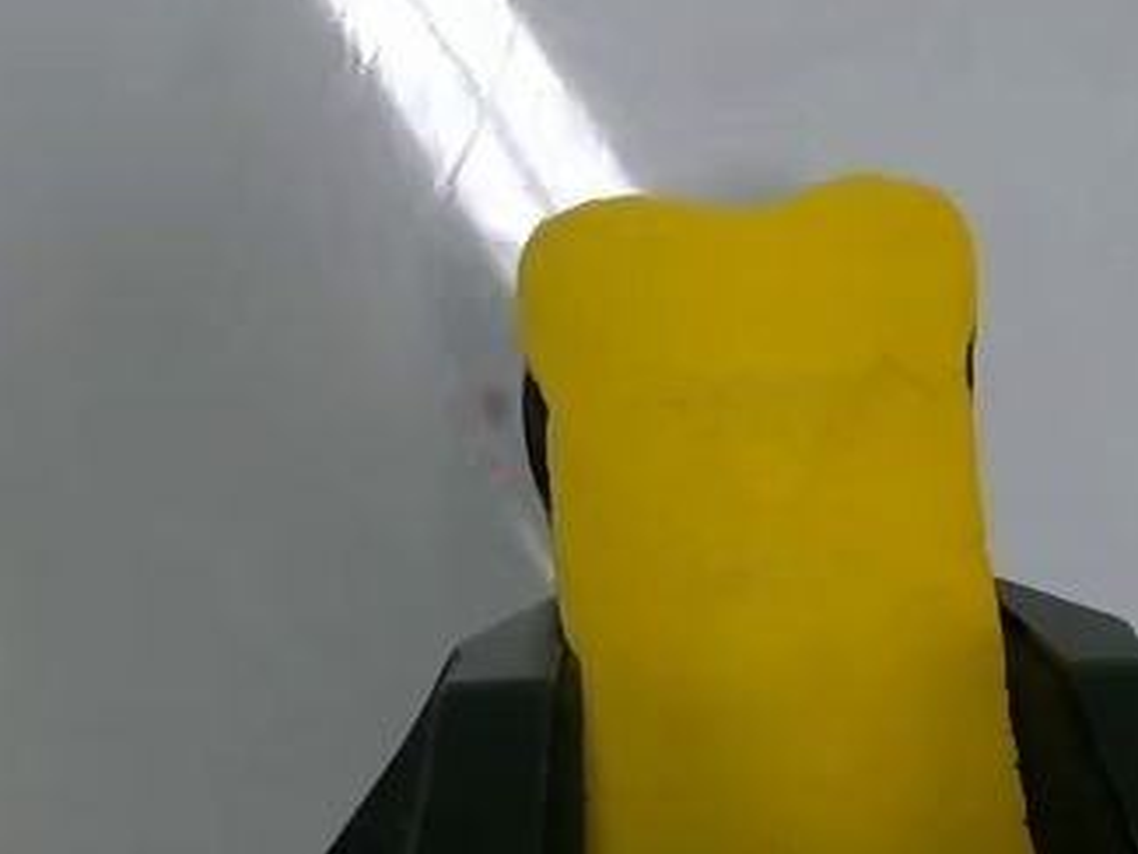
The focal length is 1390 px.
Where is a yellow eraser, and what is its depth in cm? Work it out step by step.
Pixel: (765, 488)
Edges: (581, 702), (1003, 661)
Size in pixels = √((1003 − 581)² + (702 − 661)²) = 424 px
Real size ≈ 2.5 cm
Distance = focal length × real size / size in pixels = 1390 × 2.5 / 424 = 8.2 cm
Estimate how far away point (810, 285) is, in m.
0.093
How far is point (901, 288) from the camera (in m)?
0.094
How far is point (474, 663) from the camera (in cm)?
8.6
